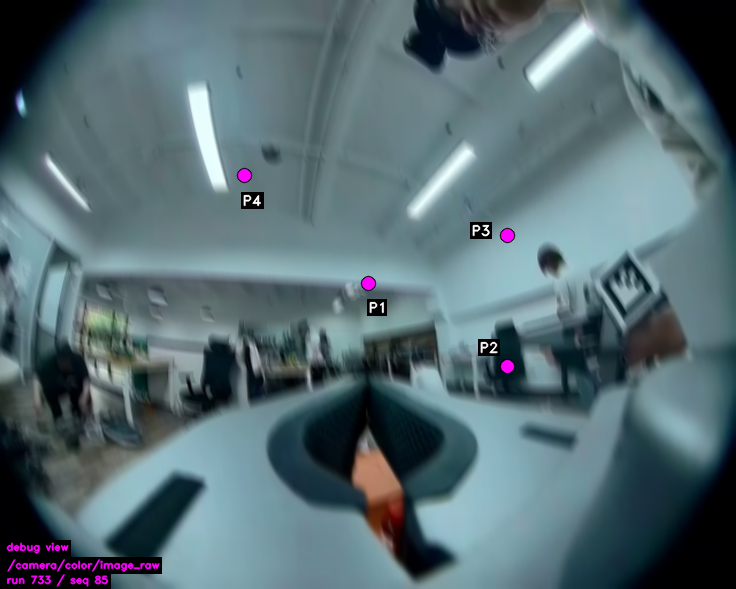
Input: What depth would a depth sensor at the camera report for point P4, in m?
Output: 2.07 m
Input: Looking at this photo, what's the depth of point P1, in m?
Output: 3.19 m
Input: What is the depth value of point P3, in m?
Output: 2.29 m
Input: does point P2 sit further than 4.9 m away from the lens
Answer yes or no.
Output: no
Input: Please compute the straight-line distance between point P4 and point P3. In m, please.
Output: 4.31 m
